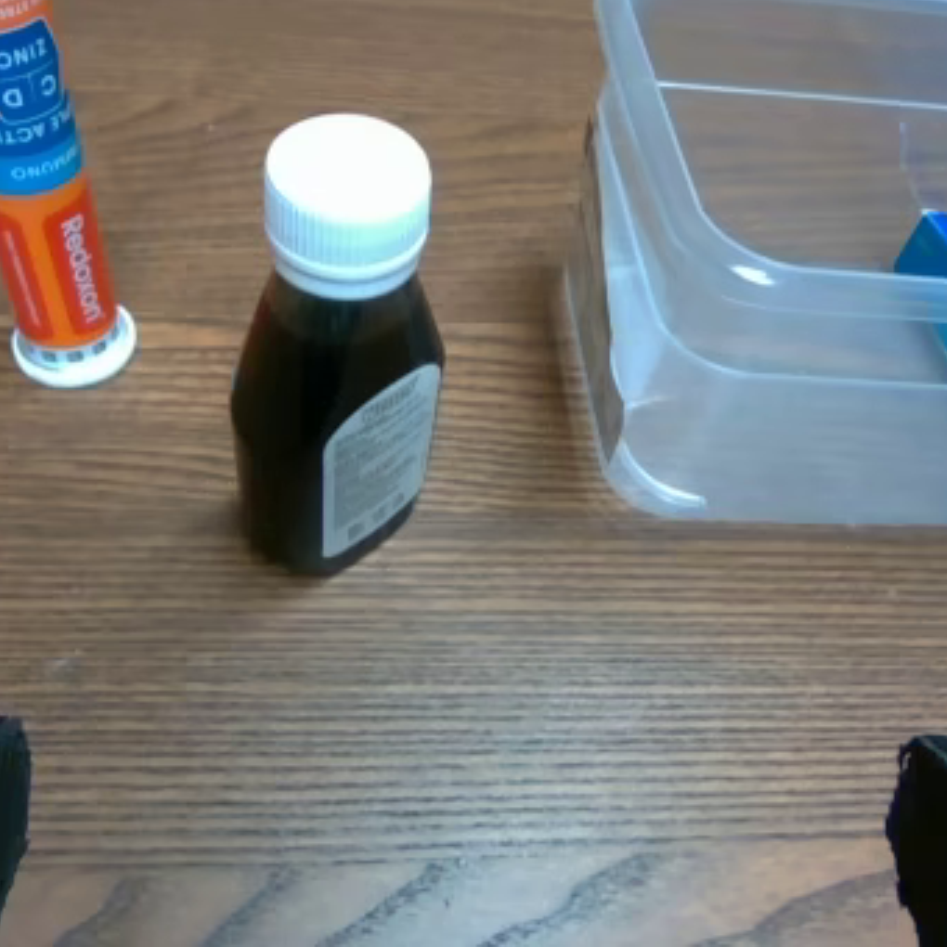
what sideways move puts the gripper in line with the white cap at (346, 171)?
1.9 centimeters to the left
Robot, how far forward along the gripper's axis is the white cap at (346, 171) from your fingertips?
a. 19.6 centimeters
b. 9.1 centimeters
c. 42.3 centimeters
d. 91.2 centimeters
b
